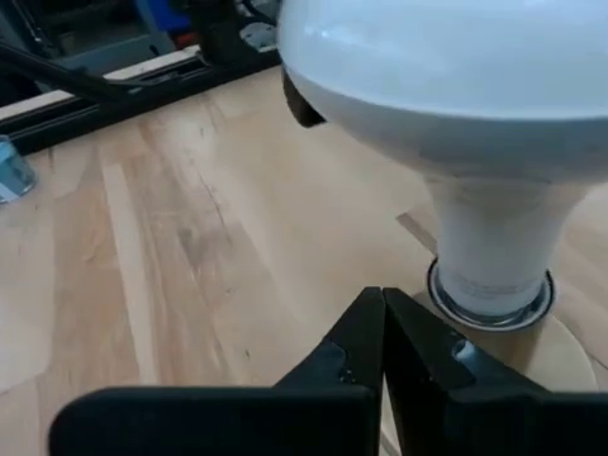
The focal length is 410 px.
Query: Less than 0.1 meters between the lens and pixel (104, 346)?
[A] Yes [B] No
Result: B
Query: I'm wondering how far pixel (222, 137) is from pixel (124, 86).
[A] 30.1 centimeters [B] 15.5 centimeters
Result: B
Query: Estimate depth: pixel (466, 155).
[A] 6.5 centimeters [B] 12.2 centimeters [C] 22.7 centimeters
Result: A
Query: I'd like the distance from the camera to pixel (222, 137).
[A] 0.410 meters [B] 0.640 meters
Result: A
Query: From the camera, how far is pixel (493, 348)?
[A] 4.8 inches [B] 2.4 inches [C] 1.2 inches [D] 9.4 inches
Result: A
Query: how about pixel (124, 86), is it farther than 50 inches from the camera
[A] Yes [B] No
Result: B
